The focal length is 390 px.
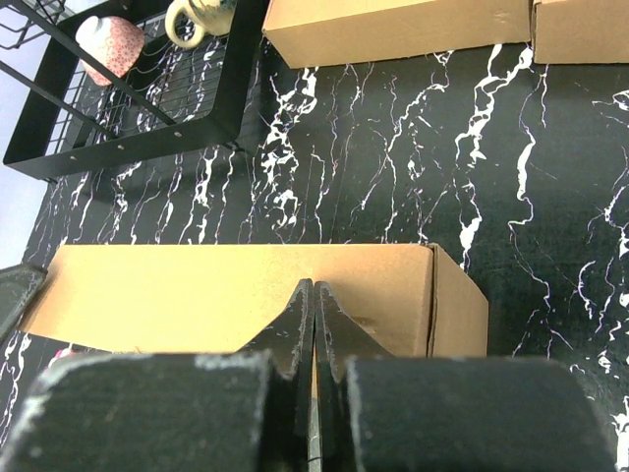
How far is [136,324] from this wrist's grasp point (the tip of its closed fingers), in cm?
10.5

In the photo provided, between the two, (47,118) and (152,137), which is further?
(47,118)

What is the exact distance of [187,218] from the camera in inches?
18.97

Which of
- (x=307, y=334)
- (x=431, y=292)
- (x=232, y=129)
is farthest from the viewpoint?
(x=232, y=129)

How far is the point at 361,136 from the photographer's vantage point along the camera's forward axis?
1.278 ft

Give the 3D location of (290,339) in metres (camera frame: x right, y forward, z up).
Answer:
(-0.006, 0.088, -0.023)

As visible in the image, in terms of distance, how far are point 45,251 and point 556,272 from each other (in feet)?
2.338

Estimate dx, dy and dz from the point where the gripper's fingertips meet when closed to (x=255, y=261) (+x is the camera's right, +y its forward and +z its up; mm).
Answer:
(-27, 27, 10)

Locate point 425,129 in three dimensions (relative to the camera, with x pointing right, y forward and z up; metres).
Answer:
(0.099, 0.357, 0.103)

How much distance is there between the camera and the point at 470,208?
1.045 ft

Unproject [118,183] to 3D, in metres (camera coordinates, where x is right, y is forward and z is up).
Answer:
(-0.302, 0.577, 0.086)

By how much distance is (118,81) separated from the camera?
0.372m

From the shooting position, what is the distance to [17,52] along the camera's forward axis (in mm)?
655

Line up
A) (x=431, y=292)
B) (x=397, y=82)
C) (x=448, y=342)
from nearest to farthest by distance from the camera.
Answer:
(x=431, y=292)
(x=448, y=342)
(x=397, y=82)

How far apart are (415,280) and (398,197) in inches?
8.78

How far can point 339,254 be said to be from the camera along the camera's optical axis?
0.157m

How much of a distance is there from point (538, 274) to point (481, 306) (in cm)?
6.2

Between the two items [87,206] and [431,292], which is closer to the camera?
[431,292]

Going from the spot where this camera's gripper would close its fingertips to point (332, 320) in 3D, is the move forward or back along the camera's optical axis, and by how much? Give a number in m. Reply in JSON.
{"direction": "back", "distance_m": 0.048}

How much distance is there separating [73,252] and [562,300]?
33.7 cm

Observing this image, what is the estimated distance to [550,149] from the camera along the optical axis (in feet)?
0.986

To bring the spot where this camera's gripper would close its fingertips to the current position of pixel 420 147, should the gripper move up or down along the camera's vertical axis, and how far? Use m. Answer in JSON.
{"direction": "up", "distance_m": 0.105}

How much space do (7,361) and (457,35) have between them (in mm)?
758

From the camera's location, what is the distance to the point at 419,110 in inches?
14.42

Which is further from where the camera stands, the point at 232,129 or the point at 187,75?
the point at 187,75

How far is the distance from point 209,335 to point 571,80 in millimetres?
334

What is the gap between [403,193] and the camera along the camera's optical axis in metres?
0.351
